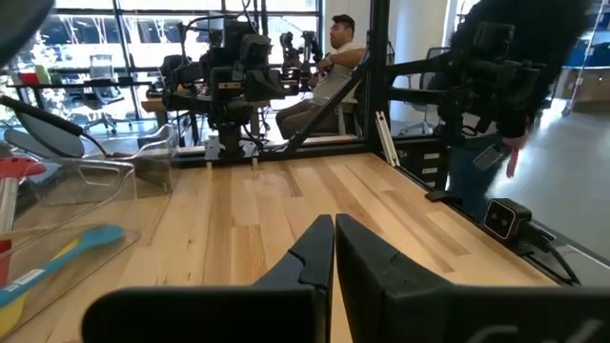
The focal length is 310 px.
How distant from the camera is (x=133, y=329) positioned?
37mm

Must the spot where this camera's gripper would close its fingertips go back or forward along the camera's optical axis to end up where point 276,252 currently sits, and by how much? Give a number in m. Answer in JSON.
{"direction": "forward", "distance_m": 0.303}

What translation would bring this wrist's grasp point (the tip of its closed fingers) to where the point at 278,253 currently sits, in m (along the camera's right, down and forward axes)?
(-0.048, 0.086, 0.301)

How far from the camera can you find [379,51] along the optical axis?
721mm

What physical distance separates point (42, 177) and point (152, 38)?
13.615 ft

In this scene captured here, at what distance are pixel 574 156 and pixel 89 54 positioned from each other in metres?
5.70

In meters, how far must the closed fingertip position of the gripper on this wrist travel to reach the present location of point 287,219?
0.39

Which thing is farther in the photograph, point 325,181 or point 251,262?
point 325,181

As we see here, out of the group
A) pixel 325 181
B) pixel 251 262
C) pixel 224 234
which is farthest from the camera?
pixel 325 181

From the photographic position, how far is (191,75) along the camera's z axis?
2.480 feet

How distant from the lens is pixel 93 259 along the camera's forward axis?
1.312ft

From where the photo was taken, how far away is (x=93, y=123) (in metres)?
3.92

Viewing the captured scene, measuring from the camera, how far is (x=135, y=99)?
3.99 meters

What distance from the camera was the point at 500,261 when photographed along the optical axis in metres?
0.39

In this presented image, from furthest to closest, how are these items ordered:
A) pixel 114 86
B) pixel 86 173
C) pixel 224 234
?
pixel 114 86 > pixel 86 173 > pixel 224 234

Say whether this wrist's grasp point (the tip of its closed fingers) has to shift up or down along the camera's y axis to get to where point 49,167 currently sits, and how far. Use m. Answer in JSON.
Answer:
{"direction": "up", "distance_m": 0.032}

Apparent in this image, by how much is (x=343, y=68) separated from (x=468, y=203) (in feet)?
6.23

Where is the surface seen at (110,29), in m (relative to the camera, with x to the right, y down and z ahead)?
(-2.436, -1.805, 3.777)

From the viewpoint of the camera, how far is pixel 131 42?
12.798ft

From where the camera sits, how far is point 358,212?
51.0cm

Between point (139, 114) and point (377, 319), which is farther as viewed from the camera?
point (139, 114)

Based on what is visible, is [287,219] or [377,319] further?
[287,219]

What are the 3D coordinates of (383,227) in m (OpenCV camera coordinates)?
(0.116, 0.079, 0.467)

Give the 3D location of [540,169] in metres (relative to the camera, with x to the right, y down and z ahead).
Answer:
(2.243, -0.055, 2.930)

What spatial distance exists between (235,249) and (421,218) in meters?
0.29

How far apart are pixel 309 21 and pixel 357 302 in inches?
195.32

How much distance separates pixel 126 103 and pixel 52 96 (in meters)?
0.79
